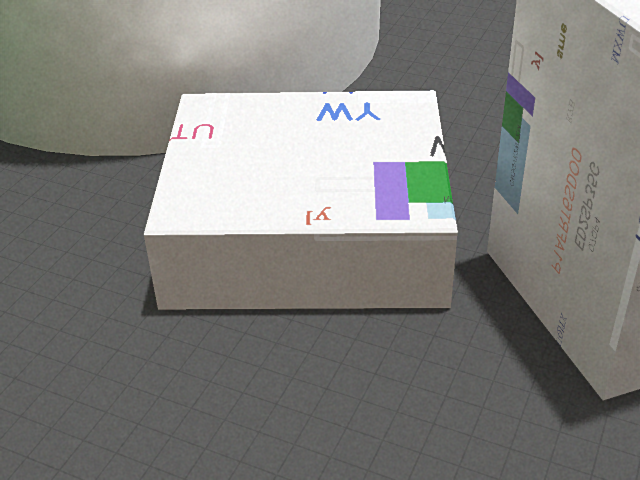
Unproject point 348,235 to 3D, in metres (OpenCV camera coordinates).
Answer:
(0.008, -0.001, 0.241)

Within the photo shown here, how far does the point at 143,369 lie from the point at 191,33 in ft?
0.38

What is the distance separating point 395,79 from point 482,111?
41mm

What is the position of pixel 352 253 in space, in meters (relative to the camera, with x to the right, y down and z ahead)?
(0.009, 0.004, 0.245)

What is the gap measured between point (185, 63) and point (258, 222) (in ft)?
0.28

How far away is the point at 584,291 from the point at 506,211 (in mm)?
40

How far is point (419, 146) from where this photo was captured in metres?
0.27

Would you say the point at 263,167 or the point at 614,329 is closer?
the point at 614,329

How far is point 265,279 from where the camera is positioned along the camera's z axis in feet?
0.82

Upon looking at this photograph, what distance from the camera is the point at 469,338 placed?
0.25 meters

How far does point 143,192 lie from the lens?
12.02 inches

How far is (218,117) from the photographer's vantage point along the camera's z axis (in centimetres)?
28.6

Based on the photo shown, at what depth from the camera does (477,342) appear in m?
0.25

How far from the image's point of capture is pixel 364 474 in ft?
0.70

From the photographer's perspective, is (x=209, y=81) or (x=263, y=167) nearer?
(x=263, y=167)

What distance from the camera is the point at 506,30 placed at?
391mm

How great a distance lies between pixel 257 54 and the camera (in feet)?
1.02

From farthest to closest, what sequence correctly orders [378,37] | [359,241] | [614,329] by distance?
[378,37], [359,241], [614,329]

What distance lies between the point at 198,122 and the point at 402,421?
11.7 centimetres

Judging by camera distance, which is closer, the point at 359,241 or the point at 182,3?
the point at 359,241

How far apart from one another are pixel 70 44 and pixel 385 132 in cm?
10.8

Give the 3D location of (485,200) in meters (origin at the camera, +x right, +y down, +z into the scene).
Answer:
(0.055, -0.013, 0.297)

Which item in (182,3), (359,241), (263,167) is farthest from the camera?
(182,3)
